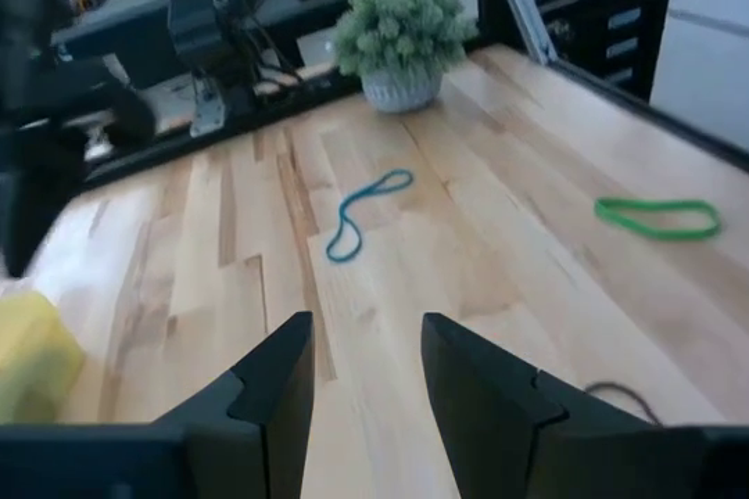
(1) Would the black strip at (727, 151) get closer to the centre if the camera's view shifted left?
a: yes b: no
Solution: b
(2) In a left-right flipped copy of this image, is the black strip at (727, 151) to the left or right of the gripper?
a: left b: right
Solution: a
